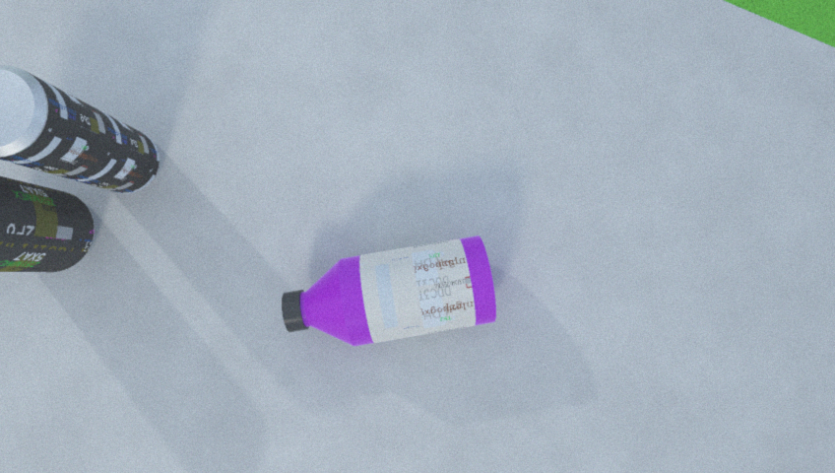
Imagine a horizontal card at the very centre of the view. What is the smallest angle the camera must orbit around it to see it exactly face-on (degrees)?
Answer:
5°
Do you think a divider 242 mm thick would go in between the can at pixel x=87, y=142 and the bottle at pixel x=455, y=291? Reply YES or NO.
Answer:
NO
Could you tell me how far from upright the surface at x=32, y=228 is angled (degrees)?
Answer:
0°
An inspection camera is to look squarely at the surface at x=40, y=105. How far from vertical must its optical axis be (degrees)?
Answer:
45°
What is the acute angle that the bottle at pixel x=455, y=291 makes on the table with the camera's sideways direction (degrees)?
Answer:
10°
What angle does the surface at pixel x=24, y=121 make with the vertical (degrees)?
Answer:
89°
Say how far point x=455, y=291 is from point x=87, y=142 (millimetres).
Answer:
257 mm
